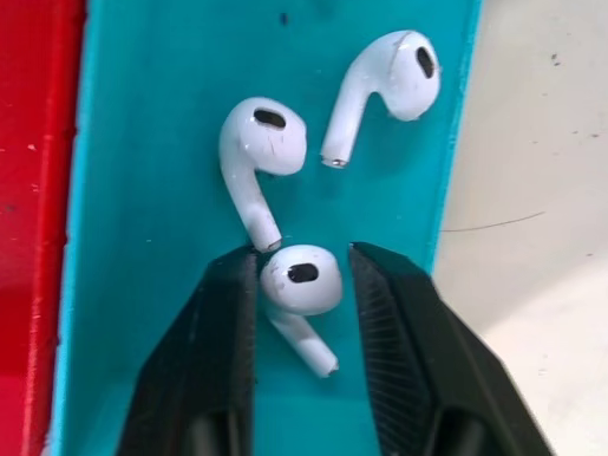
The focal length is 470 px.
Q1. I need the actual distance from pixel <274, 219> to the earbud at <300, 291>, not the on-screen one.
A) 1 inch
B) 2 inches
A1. A

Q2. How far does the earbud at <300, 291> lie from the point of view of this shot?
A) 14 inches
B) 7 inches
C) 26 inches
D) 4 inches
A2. D

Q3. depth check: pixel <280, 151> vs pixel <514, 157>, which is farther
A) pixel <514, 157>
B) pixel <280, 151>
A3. A

